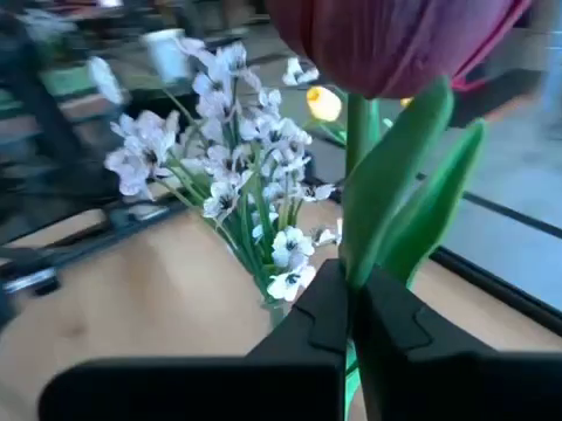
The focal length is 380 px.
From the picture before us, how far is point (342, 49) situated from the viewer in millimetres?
86

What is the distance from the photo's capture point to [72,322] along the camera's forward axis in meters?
0.662

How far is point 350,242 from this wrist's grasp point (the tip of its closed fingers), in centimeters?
1.8

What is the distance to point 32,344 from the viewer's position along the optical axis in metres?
0.641

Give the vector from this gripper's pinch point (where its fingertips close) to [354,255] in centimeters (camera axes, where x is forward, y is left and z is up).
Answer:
(-1.7, 0.3, 0.7)

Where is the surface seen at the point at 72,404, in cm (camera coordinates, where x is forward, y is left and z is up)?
(3.7, 1.9, -1.8)

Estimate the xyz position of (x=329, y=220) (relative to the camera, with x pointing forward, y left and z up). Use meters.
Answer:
(0.726, -0.095, -0.019)

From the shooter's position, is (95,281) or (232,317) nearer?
(232,317)

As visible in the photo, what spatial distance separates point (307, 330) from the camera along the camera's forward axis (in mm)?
63

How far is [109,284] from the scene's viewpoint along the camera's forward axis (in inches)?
28.43

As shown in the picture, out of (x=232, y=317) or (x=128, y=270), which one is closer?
(x=232, y=317)

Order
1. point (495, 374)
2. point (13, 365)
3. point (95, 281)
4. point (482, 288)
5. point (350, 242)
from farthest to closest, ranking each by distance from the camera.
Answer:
1. point (95, 281)
2. point (13, 365)
3. point (482, 288)
4. point (350, 242)
5. point (495, 374)

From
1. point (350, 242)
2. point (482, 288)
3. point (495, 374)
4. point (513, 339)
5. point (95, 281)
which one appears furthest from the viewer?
point (95, 281)

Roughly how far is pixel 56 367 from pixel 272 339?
65.2cm

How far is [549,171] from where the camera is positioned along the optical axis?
2.130 meters

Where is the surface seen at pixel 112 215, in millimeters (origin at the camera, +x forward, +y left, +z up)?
(820, 346, -11)

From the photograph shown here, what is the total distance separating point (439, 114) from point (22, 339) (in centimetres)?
76.6

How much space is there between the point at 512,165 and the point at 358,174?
2639 millimetres

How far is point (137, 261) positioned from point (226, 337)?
298 mm

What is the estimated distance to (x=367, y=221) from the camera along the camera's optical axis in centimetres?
9.0

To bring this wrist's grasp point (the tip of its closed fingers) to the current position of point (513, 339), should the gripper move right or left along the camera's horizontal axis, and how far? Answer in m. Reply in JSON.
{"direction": "right", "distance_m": 0.265}

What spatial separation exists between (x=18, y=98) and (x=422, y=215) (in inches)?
25.15

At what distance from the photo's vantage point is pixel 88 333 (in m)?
0.629

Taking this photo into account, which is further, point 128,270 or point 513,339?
point 128,270

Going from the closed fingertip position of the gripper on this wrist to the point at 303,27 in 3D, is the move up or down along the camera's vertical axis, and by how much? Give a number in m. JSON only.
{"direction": "up", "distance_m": 0.061}

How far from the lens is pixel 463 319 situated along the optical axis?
1.574 feet

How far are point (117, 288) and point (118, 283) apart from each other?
0.014 m
